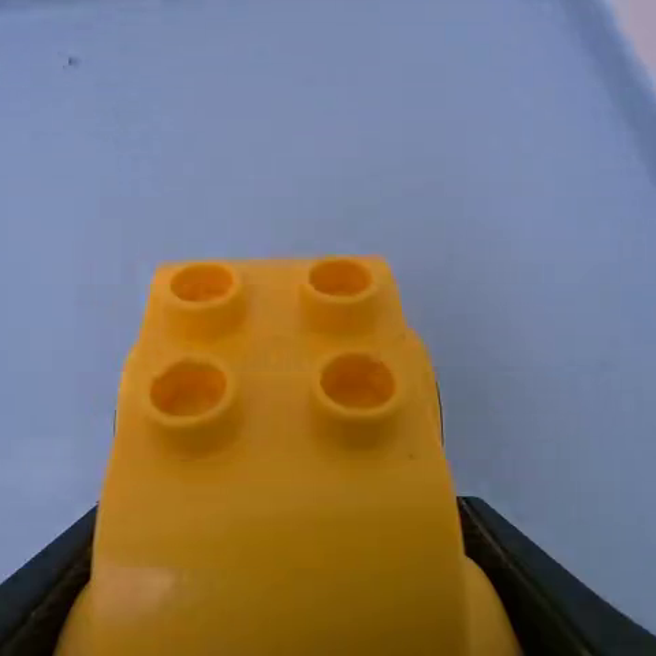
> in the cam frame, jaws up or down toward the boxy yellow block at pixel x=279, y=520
up
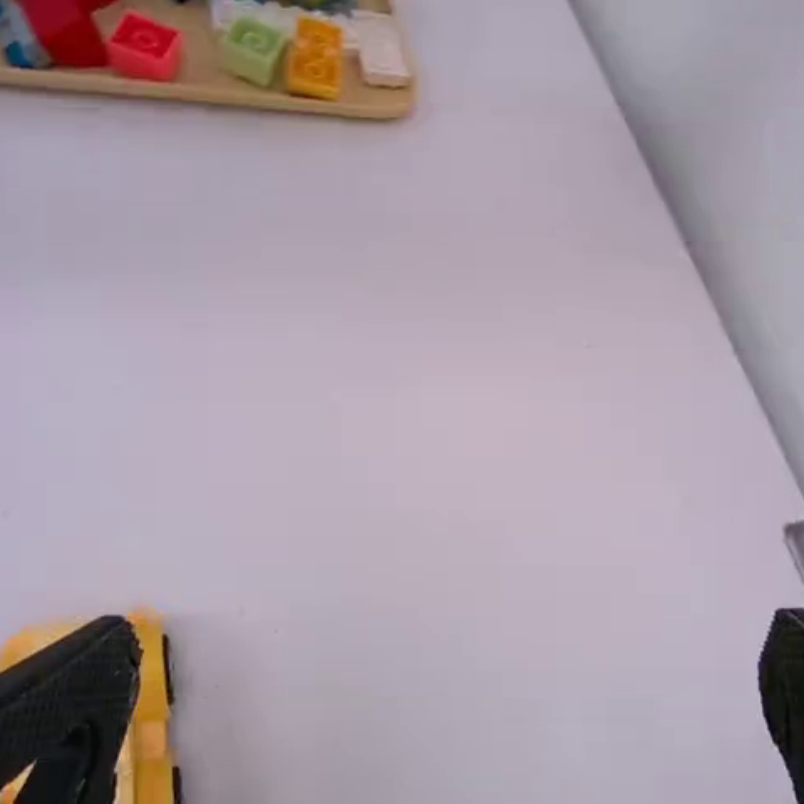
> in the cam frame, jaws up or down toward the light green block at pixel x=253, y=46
up
